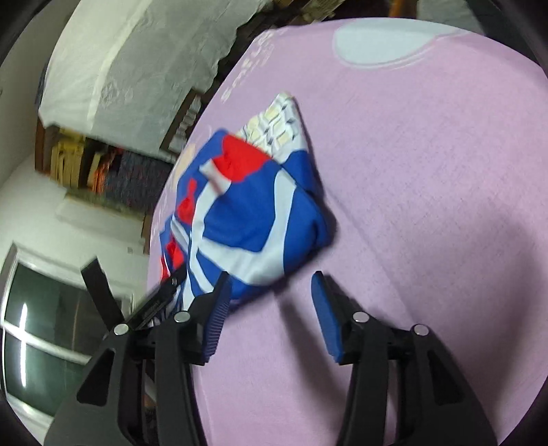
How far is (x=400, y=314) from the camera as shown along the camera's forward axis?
3.06 inches

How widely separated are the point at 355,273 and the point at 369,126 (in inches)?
3.60

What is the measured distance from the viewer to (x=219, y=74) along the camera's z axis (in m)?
0.942

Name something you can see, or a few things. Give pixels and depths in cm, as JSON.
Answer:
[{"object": "pale checked cloth", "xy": [277, 126], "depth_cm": 19.4}]

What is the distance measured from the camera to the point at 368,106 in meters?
0.116

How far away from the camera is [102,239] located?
123.4cm

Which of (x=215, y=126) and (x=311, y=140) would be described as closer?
(x=311, y=140)

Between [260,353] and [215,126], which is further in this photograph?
[215,126]

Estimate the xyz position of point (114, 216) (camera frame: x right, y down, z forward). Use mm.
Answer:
(-1300, -77, 1375)

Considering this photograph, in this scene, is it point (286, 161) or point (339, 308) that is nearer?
point (339, 308)

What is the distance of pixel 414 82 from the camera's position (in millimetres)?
86

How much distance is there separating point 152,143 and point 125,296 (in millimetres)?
1100

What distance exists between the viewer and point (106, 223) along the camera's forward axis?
128.1 cm

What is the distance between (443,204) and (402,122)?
0.055 metres

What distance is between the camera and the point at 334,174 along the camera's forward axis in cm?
13.3

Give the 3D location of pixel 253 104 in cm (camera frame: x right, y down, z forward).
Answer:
(-2.9, -18.7, 28.8)

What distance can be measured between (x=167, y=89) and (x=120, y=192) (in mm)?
983

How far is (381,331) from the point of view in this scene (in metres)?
0.065
